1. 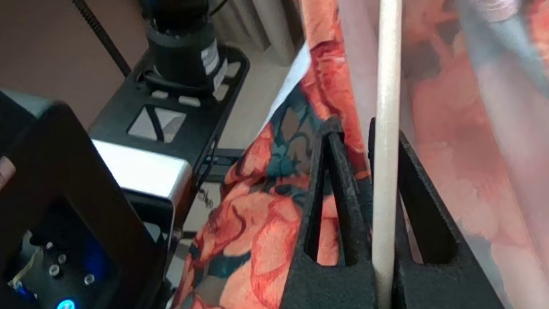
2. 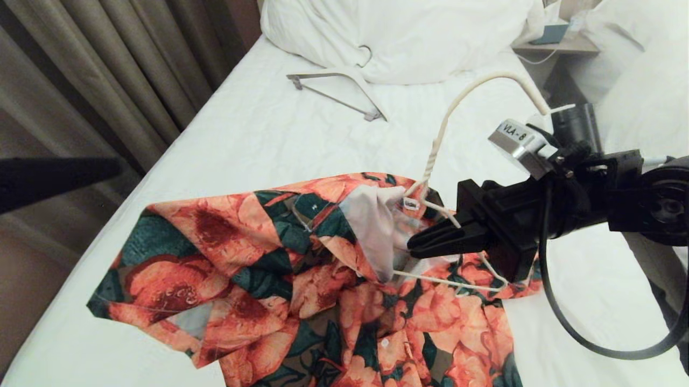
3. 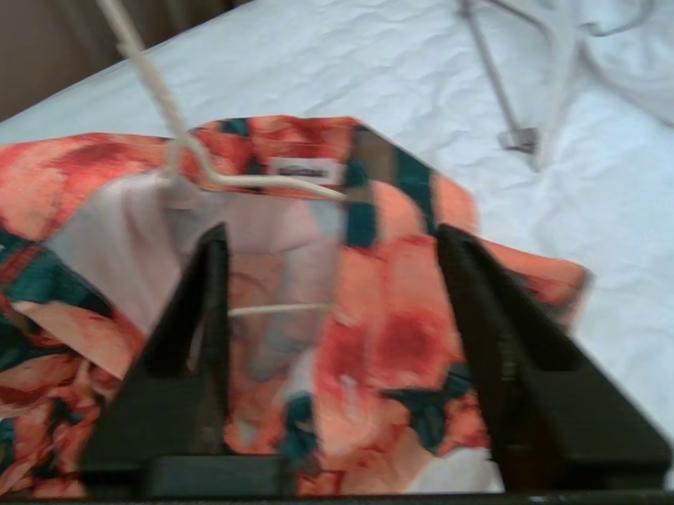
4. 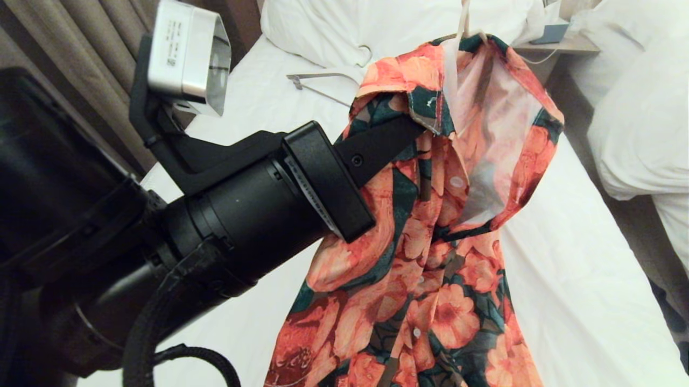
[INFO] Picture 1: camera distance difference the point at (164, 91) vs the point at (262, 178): 165 mm
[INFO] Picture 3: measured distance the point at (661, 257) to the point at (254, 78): 601 mm
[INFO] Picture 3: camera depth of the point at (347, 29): 757 mm
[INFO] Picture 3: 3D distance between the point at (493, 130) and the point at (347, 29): 316 mm
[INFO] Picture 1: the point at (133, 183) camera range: 524 mm
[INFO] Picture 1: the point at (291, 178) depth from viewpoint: 434 mm
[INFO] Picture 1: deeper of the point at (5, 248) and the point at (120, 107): the point at (120, 107)
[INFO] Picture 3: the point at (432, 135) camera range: 630 mm
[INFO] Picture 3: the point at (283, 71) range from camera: 727 mm
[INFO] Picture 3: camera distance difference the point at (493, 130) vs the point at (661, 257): 110 mm
